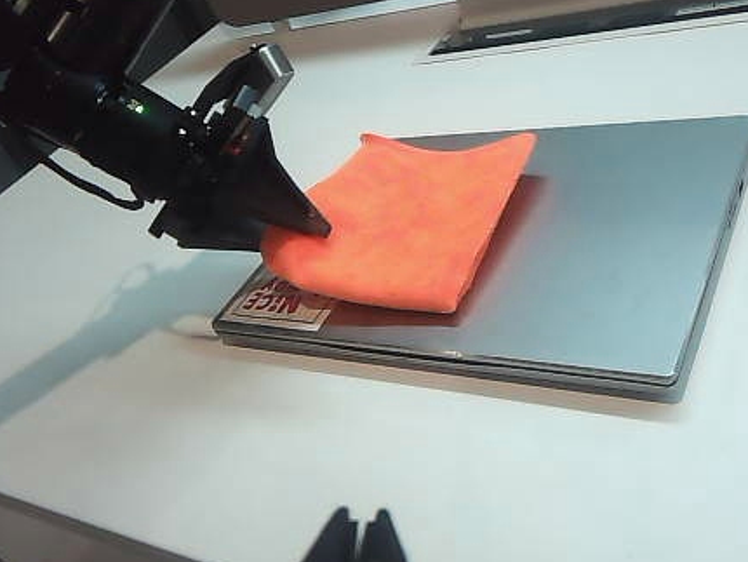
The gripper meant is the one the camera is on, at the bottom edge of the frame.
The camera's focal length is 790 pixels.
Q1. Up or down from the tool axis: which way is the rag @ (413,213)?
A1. Down.

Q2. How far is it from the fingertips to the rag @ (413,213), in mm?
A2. 446 millimeters.

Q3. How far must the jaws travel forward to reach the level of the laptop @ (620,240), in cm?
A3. 33.8 centimeters.

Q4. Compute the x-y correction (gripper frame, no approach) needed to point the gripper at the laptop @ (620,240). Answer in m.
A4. Right by 0.110 meters / down by 0.166 meters.

